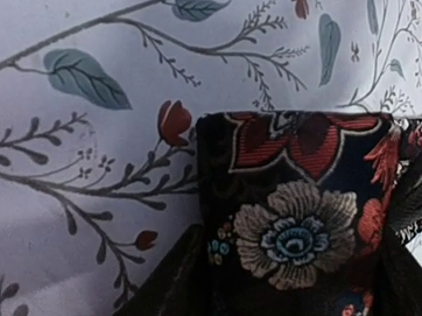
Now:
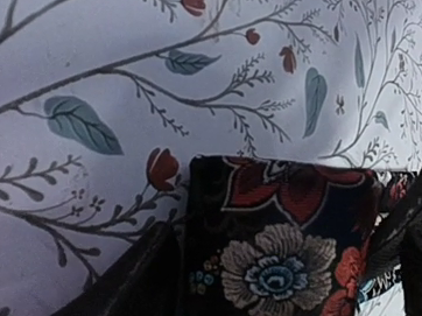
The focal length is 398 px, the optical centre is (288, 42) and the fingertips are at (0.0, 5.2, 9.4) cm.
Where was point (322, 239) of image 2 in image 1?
[341, 194]
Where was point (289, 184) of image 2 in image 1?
[299, 137]
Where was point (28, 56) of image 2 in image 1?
[24, 8]
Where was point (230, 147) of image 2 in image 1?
[245, 97]
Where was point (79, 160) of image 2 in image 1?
[85, 117]
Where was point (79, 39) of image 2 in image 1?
out of view
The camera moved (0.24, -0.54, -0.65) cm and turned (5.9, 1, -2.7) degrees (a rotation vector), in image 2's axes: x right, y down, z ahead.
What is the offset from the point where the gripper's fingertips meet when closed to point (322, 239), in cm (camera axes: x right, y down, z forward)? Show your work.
In image 1: (341, 194)
Lens distortion: too large to triangulate
Depth ~ 8.4 cm
Right of the camera ~ 0.8 cm
Down from the camera ~ 4.6 cm
Offset = (right, down, depth) - fingertips = (0.8, 4.6, 8.4) - (0.0, 5.2, 9.4) = (0.8, -0.6, -1.0) cm
Between the fingers? yes
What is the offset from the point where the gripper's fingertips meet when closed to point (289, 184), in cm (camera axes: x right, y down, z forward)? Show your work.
In image 1: (299, 137)
Lens distortion: small
With the camera's turn undone = (299, 137) rotated by (-5.9, -1, 2.7) degrees = (287, 182)
Shift in x = 287 - 289 = -2 px, too small to triangulate
Depth ~ 8.9 cm
Right of the camera = (x - centre x) * depth / focal length = (289 - 288) * 8.9 / 398 = 0.0 cm
Down from the camera = (y - centre y) * depth / focal length = (184 - 42) * 8.9 / 398 = 3.2 cm
Offset = (right, down, depth) - fingertips = (0.0, 3.2, 8.9) - (0.0, 5.2, 9.4) = (0.0, -2.0, -0.5) cm
Between the fingers? no
